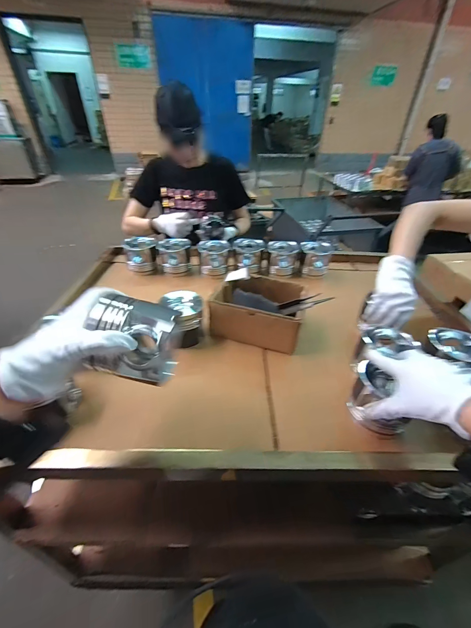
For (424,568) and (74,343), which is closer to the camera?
(74,343)

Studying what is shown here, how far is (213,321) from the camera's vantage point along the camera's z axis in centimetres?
60.4

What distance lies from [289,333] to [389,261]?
28.0cm

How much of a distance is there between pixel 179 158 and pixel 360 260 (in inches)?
29.94

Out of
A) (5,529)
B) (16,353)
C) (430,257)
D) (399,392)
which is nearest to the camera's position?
(16,353)

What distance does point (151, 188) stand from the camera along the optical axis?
1.186m

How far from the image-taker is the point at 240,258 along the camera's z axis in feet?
2.799

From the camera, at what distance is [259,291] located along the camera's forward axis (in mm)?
671

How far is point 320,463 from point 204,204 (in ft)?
3.524

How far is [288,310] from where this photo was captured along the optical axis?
56.6 centimetres

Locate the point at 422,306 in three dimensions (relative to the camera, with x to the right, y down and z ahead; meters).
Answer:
(0.512, -0.022, 0.751)

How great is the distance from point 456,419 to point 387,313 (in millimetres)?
292

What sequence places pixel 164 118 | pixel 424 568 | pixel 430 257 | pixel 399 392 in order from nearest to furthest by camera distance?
pixel 399 392 < pixel 424 568 < pixel 164 118 < pixel 430 257

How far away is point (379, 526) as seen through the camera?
0.577m

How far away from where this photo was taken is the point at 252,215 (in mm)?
2755

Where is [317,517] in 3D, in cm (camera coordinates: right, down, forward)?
(16.6, 41.1, 55.3)

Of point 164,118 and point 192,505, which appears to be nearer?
point 192,505

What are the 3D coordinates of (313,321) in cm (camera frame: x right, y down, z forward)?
(18.6, 1.6, 65.6)

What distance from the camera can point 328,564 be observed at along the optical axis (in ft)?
2.218

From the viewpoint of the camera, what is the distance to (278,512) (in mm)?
561

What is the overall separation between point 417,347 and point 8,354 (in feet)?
1.933

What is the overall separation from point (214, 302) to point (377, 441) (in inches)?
14.94

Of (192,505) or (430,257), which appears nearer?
(192,505)
